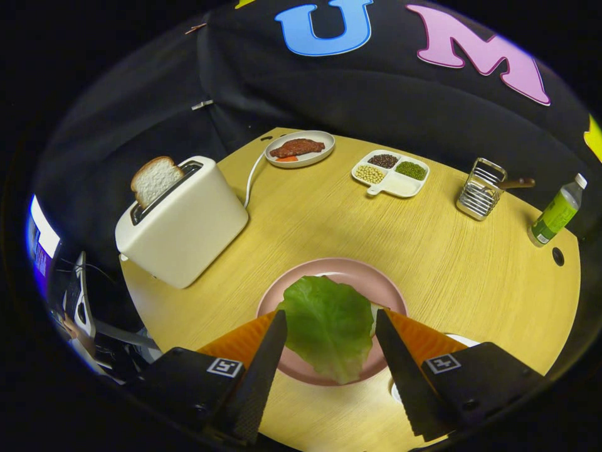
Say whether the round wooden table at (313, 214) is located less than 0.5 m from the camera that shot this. Yes.
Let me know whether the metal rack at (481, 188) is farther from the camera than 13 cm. Yes.
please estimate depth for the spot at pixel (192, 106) I'd estimate 0.710 m.
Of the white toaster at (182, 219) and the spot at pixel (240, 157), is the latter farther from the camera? Yes.
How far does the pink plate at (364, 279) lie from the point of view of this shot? The depth is 0.265 m.
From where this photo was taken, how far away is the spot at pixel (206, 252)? I'd say 0.351 m.
